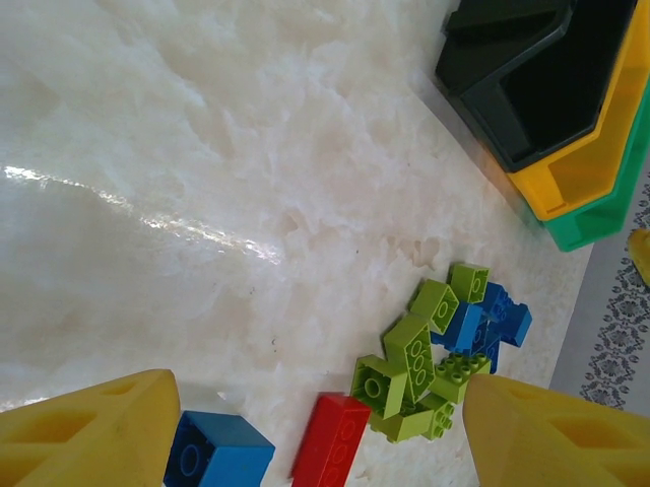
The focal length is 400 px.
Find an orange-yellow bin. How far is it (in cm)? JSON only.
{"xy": [579, 172], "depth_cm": 40.3}
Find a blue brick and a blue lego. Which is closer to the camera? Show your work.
Blue brick: at (513, 329), depth ≈ 43.3 cm
Blue lego: at (457, 339), depth ≈ 32.7 cm
Compare the depths: 32.7 < 43.3
Closer to the camera: blue lego
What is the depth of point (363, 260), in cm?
26.8
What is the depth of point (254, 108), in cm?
18.6
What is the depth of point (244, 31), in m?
0.17
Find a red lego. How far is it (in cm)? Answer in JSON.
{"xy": [339, 418], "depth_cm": 25.0}
